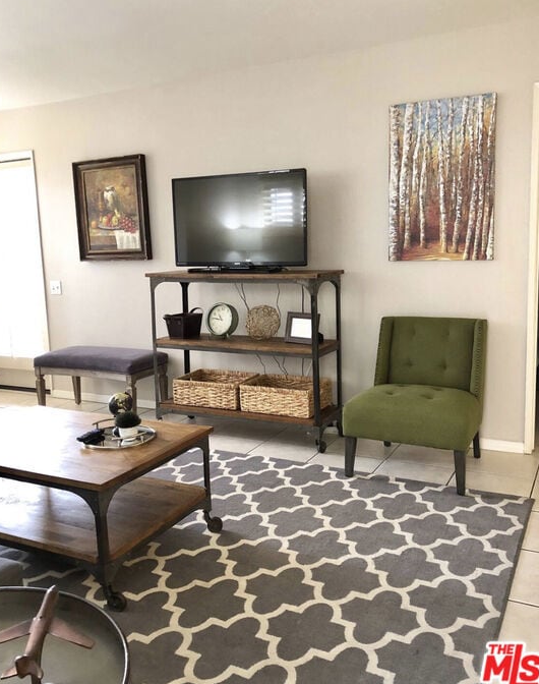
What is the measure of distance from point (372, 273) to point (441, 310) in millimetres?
505

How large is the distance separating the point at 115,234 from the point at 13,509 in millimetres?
2729

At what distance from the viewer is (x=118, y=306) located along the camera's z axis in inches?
198

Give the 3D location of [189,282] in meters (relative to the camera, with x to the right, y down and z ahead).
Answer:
(-0.57, -0.42, 4.36)

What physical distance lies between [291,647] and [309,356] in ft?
6.48

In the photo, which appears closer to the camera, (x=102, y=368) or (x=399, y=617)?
(x=399, y=617)

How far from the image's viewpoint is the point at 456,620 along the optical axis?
2.10m

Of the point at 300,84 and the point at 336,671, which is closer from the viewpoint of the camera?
the point at 336,671

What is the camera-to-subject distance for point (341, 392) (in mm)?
4099

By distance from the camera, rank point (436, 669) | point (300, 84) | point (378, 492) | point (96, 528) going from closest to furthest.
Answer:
point (436, 669) < point (96, 528) < point (378, 492) < point (300, 84)

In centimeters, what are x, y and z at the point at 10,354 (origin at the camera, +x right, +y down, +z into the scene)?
(-240, 12, 571)

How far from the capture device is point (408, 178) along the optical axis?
374cm

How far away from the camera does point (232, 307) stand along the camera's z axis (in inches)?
169

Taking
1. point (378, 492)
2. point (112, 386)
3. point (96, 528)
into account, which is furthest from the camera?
point (112, 386)

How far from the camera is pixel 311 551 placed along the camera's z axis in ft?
8.52

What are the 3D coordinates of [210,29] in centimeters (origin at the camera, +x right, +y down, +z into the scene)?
(-33, -174, 341)

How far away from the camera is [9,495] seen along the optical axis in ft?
9.31

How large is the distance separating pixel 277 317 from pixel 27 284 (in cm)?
257

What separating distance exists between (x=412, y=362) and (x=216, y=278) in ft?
4.46

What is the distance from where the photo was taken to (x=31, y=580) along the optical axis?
245 cm

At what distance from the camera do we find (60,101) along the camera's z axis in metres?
4.97

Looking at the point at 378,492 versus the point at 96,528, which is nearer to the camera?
the point at 96,528

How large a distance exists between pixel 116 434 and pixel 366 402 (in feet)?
4.49
